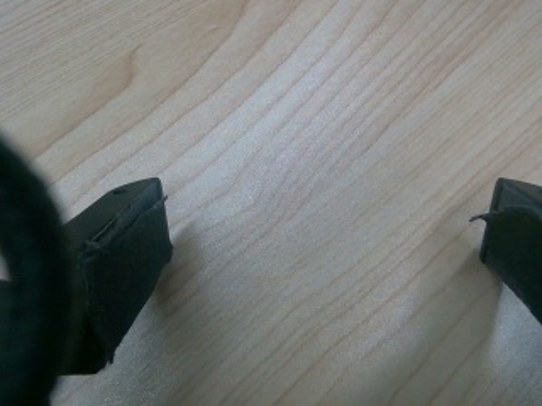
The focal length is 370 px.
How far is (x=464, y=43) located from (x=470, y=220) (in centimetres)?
7.1

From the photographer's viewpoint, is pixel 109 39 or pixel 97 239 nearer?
pixel 97 239

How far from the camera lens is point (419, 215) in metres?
0.10

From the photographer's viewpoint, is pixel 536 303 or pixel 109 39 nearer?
pixel 536 303

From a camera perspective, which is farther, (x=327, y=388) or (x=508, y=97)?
(x=508, y=97)

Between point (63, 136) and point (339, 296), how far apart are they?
0.10m

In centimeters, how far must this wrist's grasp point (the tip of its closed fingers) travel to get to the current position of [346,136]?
2.4

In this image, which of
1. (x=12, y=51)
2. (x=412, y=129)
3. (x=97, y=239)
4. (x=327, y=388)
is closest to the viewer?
(x=97, y=239)

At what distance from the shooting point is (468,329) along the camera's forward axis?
88mm

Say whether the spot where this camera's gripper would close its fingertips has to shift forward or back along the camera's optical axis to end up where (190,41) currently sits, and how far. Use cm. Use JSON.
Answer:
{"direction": "forward", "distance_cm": 2.5}

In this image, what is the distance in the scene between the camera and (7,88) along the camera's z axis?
0.428 ft

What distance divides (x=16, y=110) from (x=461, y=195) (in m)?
0.14

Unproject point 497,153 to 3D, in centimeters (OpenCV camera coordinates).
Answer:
(7.0, -1.6, 10.9)

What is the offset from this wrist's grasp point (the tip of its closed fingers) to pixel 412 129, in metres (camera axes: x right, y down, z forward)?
(0.027, -0.026, 0.004)

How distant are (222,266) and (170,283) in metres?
0.01

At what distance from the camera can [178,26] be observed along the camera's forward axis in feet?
0.46

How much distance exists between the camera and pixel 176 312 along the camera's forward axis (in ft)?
0.31

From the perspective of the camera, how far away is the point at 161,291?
0.10 m

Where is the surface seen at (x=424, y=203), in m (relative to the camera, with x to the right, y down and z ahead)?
(0.044, 0.000, 0.103)

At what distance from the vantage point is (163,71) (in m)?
0.13

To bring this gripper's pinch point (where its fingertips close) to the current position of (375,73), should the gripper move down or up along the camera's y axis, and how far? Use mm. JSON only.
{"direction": "up", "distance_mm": 47}

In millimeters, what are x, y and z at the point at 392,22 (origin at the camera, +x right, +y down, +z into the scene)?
(45, -68, 134)

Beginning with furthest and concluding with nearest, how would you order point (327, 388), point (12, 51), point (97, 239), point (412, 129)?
point (12, 51), point (412, 129), point (327, 388), point (97, 239)

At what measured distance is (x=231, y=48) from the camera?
0.13 meters

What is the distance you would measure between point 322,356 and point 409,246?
37mm

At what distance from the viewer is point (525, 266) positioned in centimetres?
7.1

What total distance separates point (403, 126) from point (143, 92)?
8.7cm
